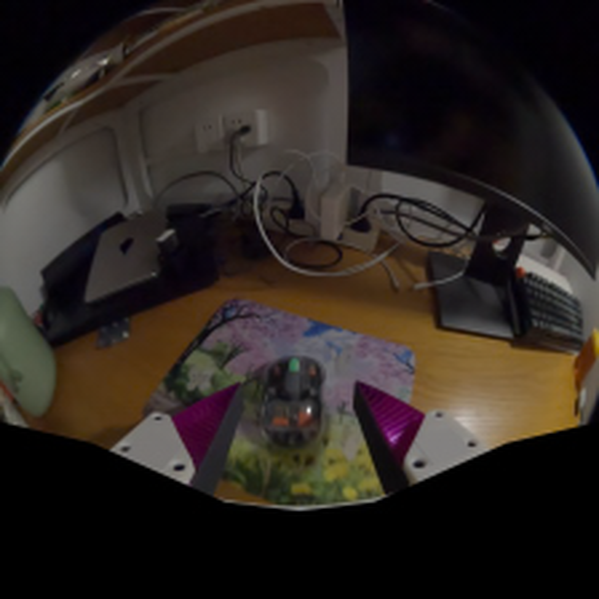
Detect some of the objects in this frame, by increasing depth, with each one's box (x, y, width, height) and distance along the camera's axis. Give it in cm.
- floral mouse pad: [144, 300, 270, 208]; 28.0 cm
- silver laptop: [86, 211, 80, 91]; 33.6 cm
- white wall socket: [222, 110, 48, 37]; 39.1 cm
- white wall socket: [195, 115, 30, 37]; 39.7 cm

